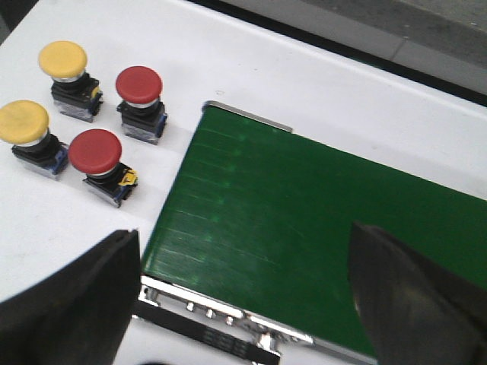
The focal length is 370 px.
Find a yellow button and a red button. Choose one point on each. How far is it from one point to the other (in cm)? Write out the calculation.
Yellow button: pixel (24, 119), depth ≈ 28.1 cm
Red button: pixel (95, 150), depth ≈ 27.9 cm
Difference across the image ≈ 5.8 cm
Depth difference = 28.1 - 27.9 = 0.2 cm
Total distance = √(difference across the image² + depth difference²) = √(5.8² + 0.2²) = 5.8 cm
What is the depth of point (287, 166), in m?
0.308
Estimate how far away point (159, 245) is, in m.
0.264
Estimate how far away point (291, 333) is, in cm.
25.5
